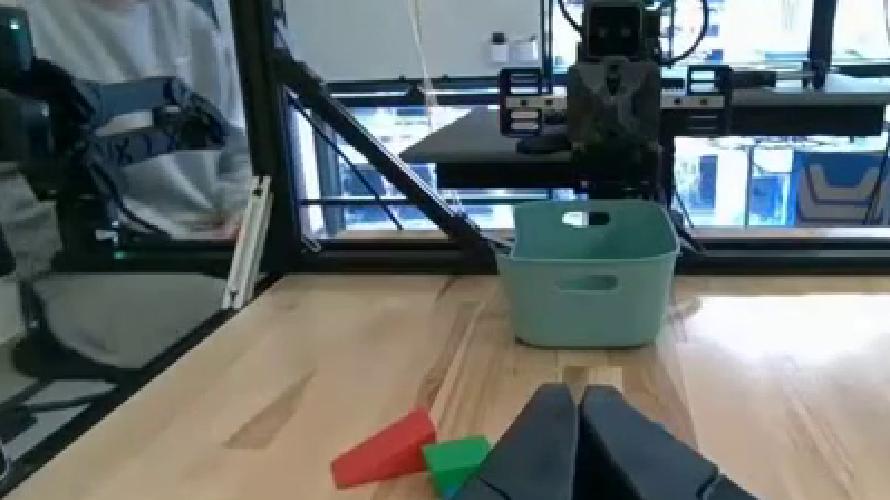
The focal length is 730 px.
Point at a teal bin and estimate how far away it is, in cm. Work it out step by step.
Location: (589, 266)
Edge pixels: (500, 273), (672, 273)
Size in the image = 672 - 500 = 172 px
Physical size: about 13.4 cm
Depth = focal length * physical size / size in the image = 730 * 13.4 / 172 = 56.9 cm
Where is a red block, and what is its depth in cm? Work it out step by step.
Location: (387, 458)
Edge pixels: (341, 488), (434, 430)
Size in the image = sqrt((434 - 341)^2 + (488 - 430)^2) = 110 px
Physical size: about 6.2 cm
Depth = focal length * physical size / size in the image = 730 * 6.2 / 110 = 41.1 cm
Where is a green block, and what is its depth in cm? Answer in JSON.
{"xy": [456, 456], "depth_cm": 40.9}
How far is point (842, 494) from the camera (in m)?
0.400
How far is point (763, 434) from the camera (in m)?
0.462
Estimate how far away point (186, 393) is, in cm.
53.4
